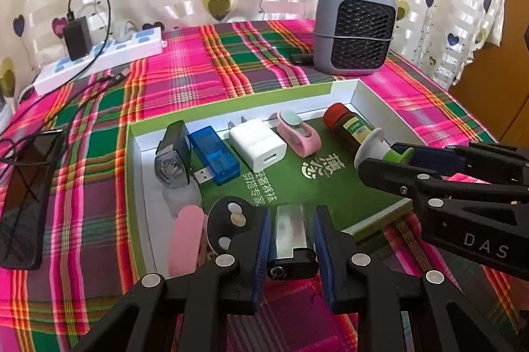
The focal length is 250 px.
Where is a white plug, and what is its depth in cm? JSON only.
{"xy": [257, 144], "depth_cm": 19.2}
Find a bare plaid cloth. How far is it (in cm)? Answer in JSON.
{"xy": [294, 348], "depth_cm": 11.2}
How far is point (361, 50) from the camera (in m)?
0.295
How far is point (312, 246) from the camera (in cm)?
10.7
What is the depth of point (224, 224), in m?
0.138
